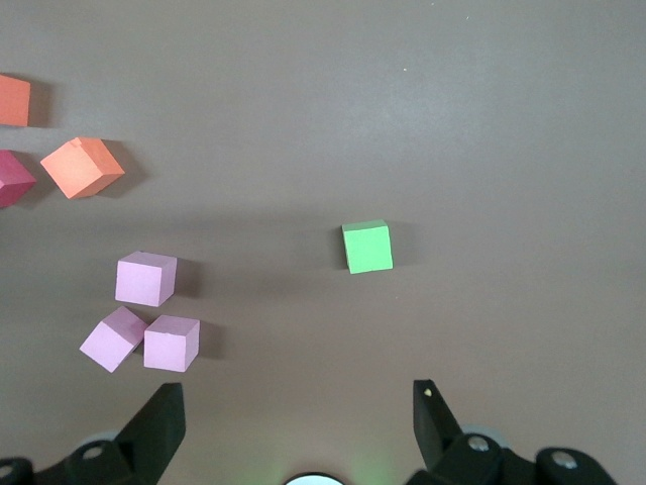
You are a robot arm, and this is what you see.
Measured only along the gripper's pointing direction, how far away from the fingertips is the green cube? A rough figure will do. Write numbers in words.
Answer: thirty-seven centimetres
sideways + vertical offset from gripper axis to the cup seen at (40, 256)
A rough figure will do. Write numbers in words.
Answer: not in this picture
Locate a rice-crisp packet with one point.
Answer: not in frame
